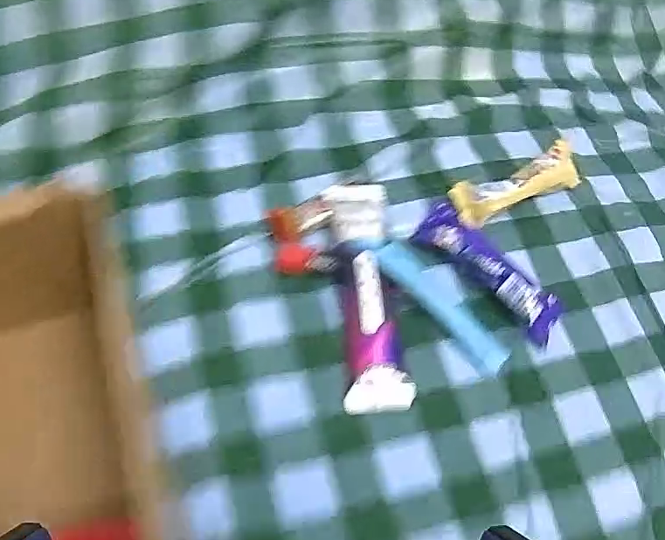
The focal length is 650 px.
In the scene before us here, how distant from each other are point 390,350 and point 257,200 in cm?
15.1

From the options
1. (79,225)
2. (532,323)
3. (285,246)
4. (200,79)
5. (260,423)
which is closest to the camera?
(79,225)

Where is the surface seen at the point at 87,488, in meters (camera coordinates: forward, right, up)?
(0.303, -0.126, -0.111)

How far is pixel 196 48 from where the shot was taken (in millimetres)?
461

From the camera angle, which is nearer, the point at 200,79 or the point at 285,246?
the point at 285,246

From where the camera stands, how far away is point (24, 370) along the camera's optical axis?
0.34m

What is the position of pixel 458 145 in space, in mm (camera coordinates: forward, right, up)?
(499, 99, 99)

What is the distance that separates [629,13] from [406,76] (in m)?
0.27

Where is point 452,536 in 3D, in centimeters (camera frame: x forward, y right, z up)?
(32.3, 6.6, -14.0)

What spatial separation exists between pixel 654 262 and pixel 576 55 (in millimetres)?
245

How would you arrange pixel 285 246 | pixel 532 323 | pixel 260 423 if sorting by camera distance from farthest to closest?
pixel 285 246 → pixel 532 323 → pixel 260 423

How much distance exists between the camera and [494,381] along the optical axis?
38.3 centimetres

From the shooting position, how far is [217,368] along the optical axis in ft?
1.25

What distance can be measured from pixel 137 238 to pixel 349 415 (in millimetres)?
192

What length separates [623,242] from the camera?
45.3cm

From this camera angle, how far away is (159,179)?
46.8cm

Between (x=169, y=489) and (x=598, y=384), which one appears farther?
(x=598, y=384)

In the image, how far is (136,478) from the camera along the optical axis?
216mm

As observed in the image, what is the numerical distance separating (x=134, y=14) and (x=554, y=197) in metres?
0.35

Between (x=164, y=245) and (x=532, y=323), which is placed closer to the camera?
(x=532, y=323)

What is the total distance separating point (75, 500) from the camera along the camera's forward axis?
0.30 metres

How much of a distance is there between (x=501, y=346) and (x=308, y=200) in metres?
0.16

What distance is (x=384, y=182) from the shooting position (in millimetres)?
473
